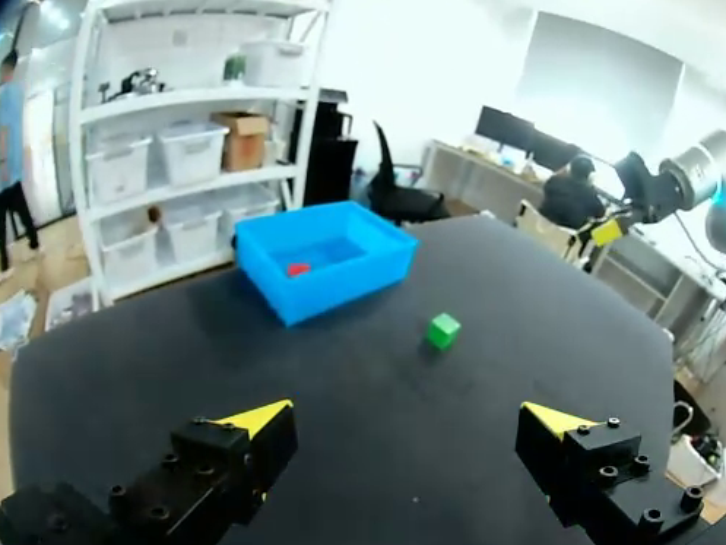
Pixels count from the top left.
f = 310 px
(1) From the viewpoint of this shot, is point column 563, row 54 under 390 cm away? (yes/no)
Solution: yes
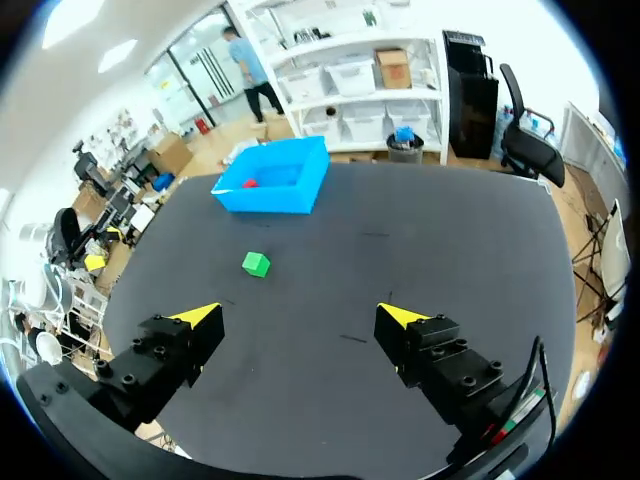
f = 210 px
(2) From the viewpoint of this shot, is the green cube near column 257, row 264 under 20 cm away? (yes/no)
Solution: no
